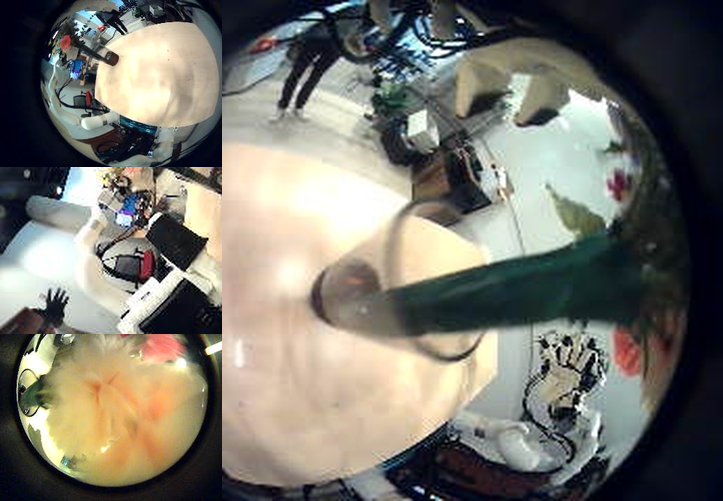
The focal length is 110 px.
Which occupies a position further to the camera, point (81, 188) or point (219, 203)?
point (81, 188)

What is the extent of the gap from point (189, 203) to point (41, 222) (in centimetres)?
323.5

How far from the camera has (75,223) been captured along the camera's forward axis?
251.0 cm

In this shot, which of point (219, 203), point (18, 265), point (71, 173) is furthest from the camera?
point (71, 173)

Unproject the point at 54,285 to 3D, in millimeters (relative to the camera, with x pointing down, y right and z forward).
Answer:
(619, -930, 1835)

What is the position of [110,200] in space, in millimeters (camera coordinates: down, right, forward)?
(-259, -6, 559)

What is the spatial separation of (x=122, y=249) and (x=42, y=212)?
7.031ft

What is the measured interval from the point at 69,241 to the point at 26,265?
106.5cm

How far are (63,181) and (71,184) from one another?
0.333 m

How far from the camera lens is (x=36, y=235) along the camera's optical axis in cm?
250.2

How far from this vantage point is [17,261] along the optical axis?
6.475ft

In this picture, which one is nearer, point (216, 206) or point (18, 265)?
point (216, 206)

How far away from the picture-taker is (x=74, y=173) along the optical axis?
356.0 cm

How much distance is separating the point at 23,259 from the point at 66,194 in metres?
2.872

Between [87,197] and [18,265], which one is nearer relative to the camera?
[18,265]

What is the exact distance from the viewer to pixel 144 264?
2081 millimetres

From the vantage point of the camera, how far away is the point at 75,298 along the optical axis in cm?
174.7

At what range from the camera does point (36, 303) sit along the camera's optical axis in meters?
1.528

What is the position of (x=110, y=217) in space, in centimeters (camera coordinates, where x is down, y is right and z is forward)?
(-76.9, -2.2, 259.6)

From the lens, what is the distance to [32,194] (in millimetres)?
2551

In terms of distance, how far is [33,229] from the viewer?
2.604m

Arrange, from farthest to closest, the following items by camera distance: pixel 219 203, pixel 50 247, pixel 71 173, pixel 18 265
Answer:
1. pixel 71 173
2. pixel 50 247
3. pixel 18 265
4. pixel 219 203

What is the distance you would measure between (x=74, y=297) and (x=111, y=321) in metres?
0.660
